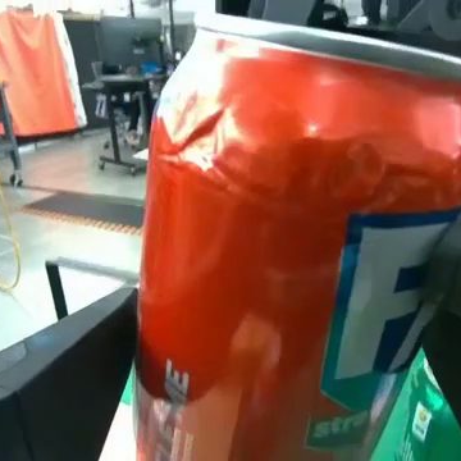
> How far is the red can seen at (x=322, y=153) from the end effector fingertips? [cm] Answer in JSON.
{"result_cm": 5.9}
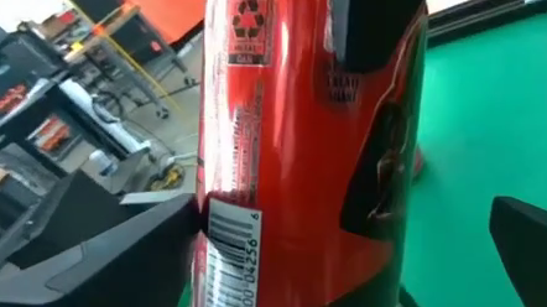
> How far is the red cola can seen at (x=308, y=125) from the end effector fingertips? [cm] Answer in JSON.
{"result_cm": 2.9}
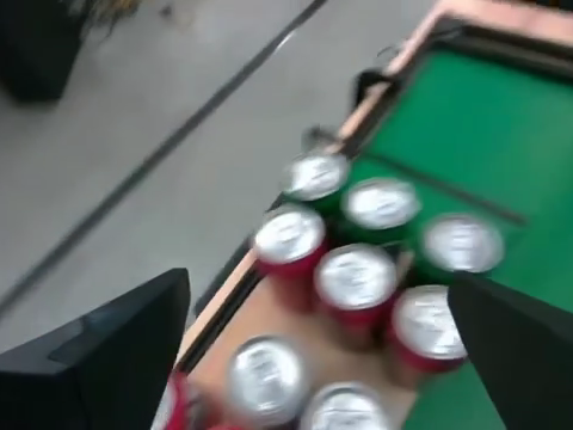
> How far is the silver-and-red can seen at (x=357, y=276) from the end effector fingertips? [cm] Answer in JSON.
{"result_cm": 19.3}
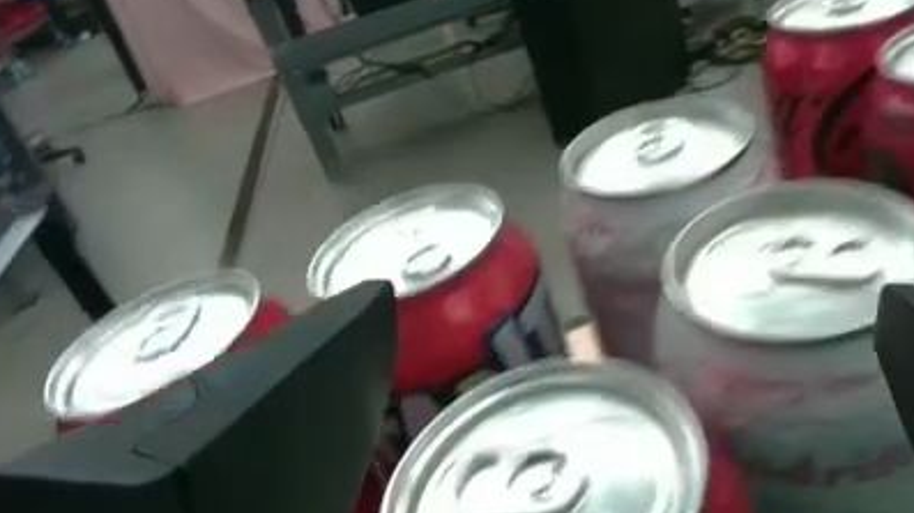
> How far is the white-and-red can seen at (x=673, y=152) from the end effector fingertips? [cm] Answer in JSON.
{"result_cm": 10.3}
